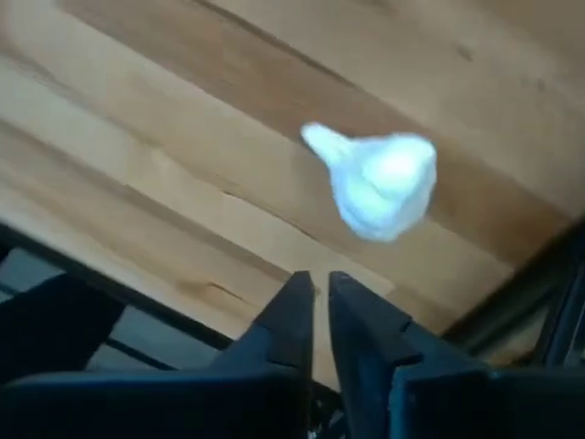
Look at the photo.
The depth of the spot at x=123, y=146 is 25cm.
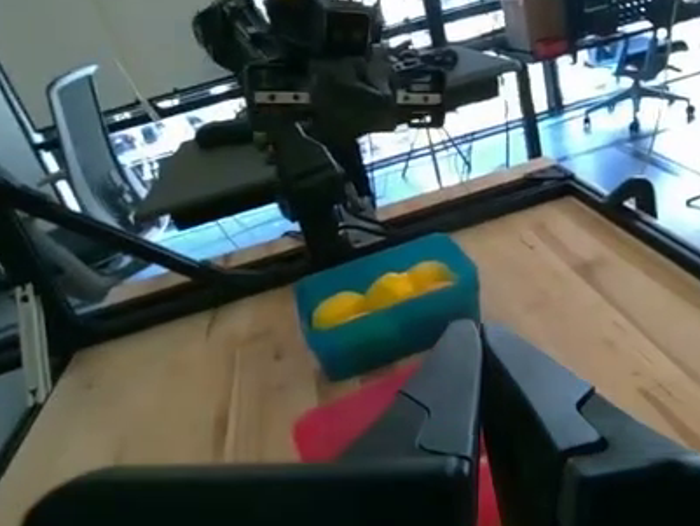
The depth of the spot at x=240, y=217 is 113cm.
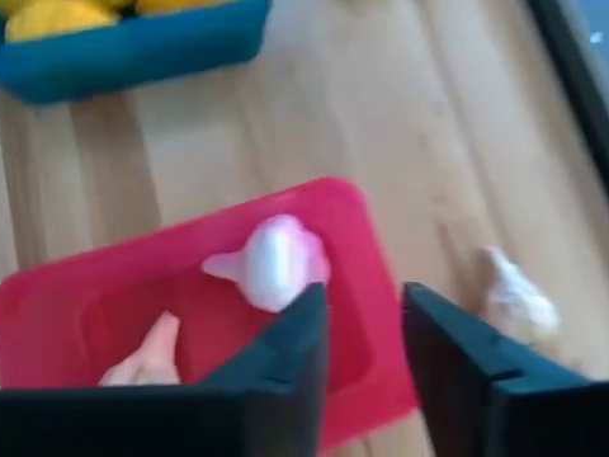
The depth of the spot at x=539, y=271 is 28cm.
